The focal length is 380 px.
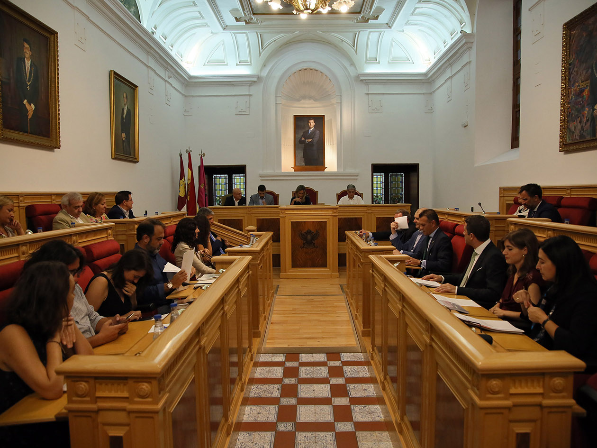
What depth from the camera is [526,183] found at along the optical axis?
7029 mm

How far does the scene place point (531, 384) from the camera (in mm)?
1301

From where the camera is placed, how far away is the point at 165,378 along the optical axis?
140 cm

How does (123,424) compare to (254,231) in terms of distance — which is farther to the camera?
(254,231)

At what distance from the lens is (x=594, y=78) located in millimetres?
5318

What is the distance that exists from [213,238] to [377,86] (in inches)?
337

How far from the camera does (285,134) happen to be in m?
12.7

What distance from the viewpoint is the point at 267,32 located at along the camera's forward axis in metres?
11.2

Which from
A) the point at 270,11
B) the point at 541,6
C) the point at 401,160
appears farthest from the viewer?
the point at 401,160

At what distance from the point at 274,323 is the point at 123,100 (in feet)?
19.0

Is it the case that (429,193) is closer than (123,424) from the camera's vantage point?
No

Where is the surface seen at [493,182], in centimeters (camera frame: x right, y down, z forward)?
(416, -89, 817)

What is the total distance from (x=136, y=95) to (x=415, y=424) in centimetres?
847

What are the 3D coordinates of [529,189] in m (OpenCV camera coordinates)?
(3.09, -0.46, 5.13)

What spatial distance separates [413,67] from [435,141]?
7.87 feet

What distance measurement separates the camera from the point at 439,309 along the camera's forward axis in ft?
6.12

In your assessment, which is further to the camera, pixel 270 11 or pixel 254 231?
pixel 270 11

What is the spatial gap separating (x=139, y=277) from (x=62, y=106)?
448cm

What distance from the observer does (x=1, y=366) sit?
1.63m

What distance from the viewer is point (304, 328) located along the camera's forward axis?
4769 mm

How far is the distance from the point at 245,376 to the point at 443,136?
388 inches

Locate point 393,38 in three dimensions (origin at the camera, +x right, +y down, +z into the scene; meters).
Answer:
(2.83, -5.54, 11.49)

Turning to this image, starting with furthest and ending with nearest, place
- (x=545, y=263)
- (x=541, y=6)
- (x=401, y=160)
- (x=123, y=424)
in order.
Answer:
(x=401, y=160), (x=541, y=6), (x=545, y=263), (x=123, y=424)
